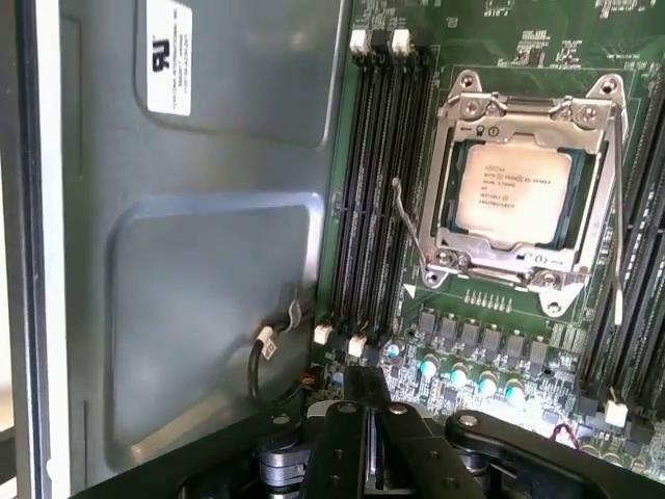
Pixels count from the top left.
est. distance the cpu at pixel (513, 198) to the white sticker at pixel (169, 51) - 14 cm
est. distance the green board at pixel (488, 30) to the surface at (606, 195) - 9 cm
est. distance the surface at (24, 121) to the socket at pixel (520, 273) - 18 cm
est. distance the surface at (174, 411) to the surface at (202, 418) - 2 cm
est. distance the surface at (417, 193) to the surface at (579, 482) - 14 cm
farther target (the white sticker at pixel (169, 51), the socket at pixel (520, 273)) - The socket
